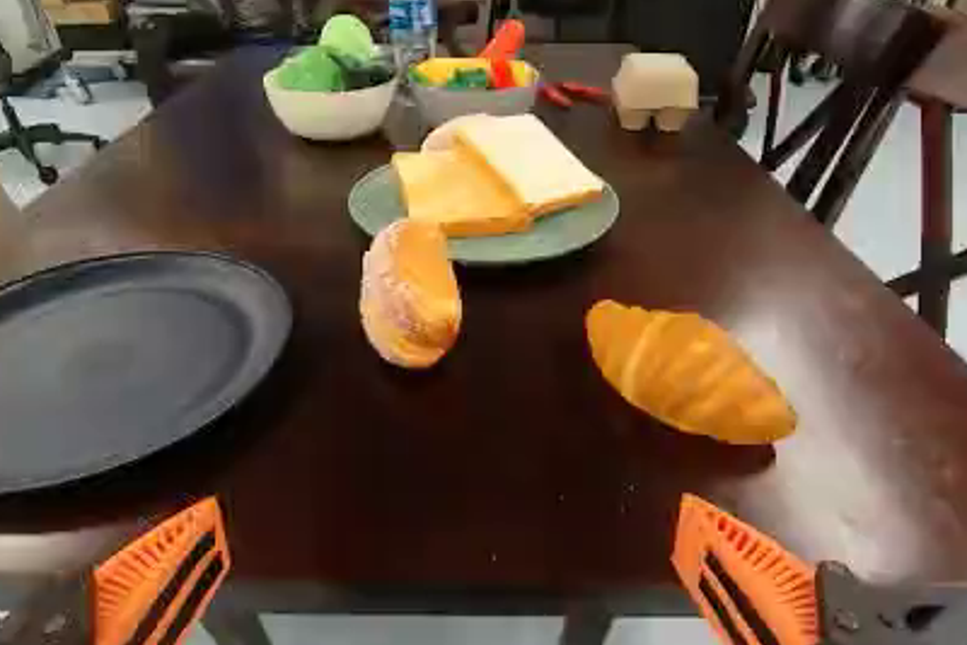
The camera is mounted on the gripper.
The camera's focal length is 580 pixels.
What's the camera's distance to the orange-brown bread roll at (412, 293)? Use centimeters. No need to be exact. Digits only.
36
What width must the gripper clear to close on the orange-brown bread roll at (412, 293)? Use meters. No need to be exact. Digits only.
0.06
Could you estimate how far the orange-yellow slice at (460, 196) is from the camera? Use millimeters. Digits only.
525
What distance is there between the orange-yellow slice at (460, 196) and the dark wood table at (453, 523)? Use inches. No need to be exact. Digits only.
13
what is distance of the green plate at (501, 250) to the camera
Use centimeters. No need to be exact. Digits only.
50
